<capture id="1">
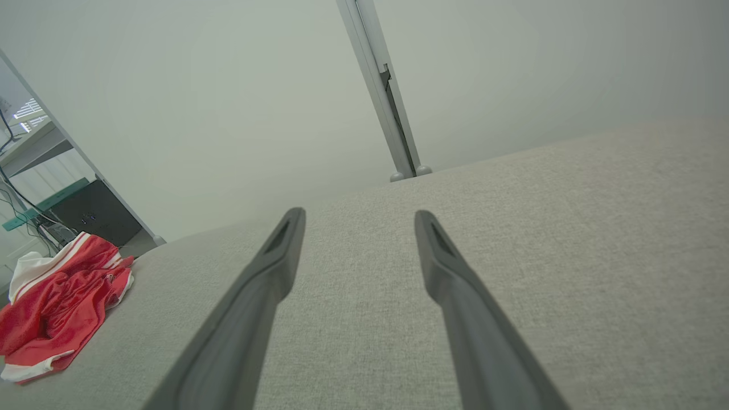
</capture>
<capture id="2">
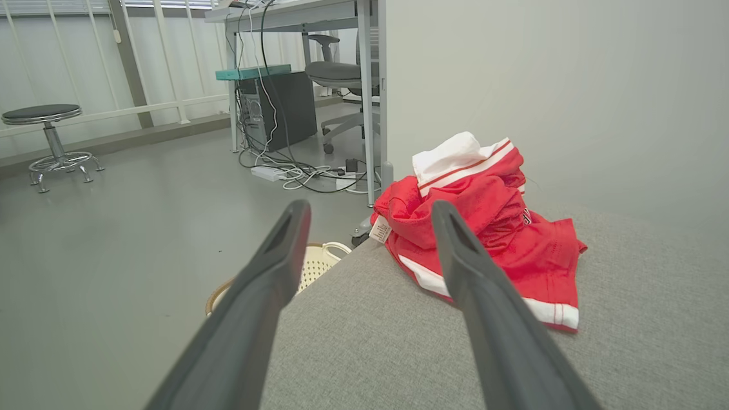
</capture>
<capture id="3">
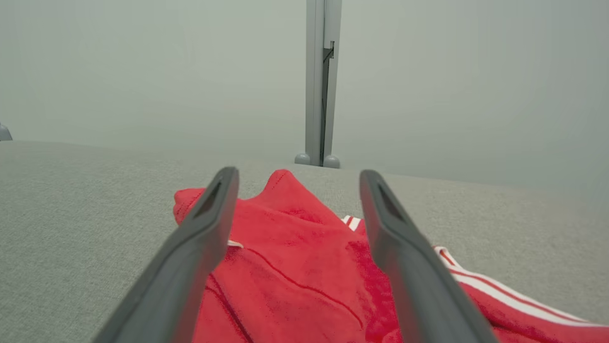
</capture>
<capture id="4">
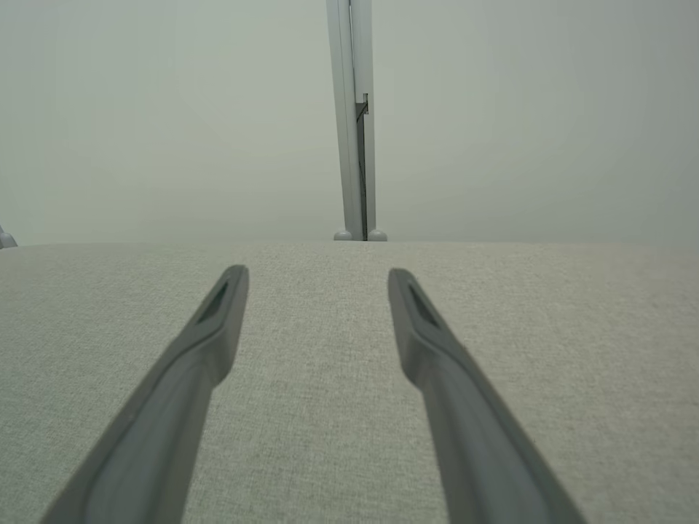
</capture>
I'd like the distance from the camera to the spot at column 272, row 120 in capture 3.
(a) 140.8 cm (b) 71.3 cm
(b)

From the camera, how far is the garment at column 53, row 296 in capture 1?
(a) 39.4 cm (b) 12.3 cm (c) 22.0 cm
(a)

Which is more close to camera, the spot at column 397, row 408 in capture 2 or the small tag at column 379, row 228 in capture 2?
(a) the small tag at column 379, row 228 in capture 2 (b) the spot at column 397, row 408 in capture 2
(b)

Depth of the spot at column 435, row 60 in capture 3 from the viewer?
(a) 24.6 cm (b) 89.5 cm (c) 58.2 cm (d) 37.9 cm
(c)

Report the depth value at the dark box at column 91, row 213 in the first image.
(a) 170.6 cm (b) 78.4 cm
(a)

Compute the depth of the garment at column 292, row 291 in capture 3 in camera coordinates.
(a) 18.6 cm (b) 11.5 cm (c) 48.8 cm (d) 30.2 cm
(a)

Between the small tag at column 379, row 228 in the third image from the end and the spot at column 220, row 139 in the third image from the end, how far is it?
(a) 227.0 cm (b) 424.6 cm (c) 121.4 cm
(a)

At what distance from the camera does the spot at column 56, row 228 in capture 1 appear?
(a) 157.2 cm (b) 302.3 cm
(a)

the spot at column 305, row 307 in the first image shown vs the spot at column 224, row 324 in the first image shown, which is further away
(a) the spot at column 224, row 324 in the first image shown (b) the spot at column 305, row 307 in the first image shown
(b)

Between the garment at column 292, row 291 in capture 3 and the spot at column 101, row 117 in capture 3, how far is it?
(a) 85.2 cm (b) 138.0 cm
(a)

